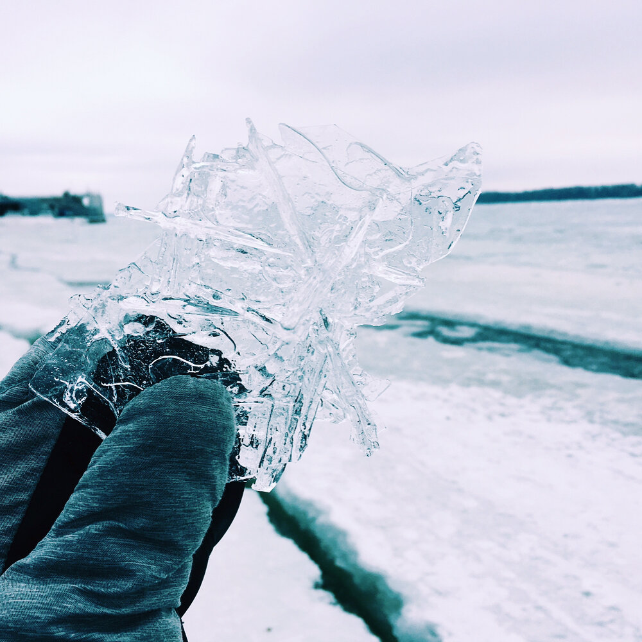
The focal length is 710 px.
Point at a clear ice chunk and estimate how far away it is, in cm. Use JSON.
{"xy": [265, 287], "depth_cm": 19.7}
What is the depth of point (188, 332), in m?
0.188
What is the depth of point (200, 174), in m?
0.203
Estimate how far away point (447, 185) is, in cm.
19.8
